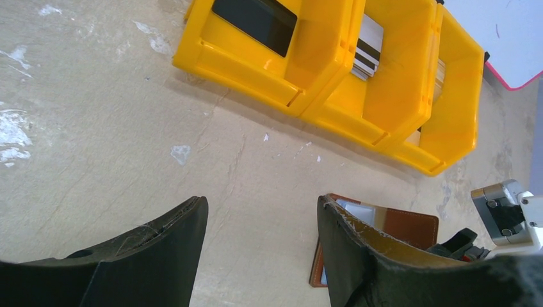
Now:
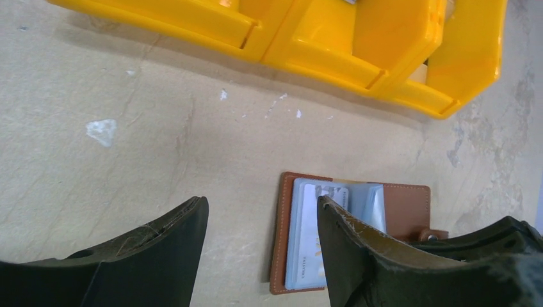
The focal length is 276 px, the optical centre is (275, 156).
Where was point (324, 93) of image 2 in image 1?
[339, 145]
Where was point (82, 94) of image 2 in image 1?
[173, 125]
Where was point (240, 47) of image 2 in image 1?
[287, 105]
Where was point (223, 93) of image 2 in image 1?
[266, 136]
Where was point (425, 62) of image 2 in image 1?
[418, 130]
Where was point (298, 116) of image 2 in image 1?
[318, 160]
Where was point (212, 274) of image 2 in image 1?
[239, 280]
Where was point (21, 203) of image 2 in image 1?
[119, 198]
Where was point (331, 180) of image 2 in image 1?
hidden
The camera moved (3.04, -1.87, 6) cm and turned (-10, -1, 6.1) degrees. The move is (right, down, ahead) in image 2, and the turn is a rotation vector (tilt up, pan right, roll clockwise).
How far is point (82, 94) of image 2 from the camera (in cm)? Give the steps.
In image 1: (173, 125)
Lens distortion: small
Without the rotation = (173, 125) rotated by (10, 1, -6.1) degrees = (170, 86)
Shift in x = 170 - 82 = 88 px
Pixels from centre = 170 - 275 = -105 px
Depth = (focal length · move right - pixels from centre · move ahead) / shift = (276 · 3.04 - (-105) · 6) / 88 = (839.04 - (-630)) / 88 = 1469.04 / 88 = 16.7 cm
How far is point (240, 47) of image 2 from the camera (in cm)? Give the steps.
In image 1: (287, 105)
Lens distortion: small
Without the rotation = (287, 105) rotated by (10, 1, -6.1) degrees = (284, 52)
Shift in x = 284 - 240 = 44 px
Pixels from centre = 284 - 275 = 9 px
Depth = (focal length · move right - pixels from centre · move ahead) / shift = (276 · 3.04 - 9 · 6) / 44 = (839.04 - 54) / 44 = 785.04 / 44 = 17.8 cm
